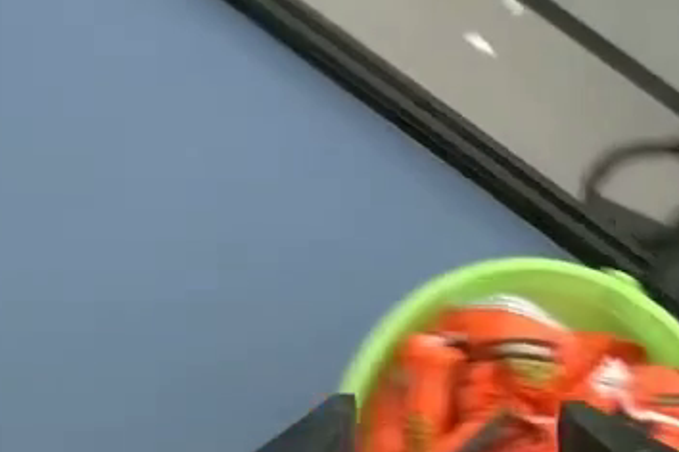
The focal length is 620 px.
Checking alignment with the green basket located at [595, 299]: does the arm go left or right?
right

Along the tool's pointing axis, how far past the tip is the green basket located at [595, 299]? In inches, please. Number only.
5.0

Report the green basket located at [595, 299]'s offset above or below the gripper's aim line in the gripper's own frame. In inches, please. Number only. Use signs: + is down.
0.9

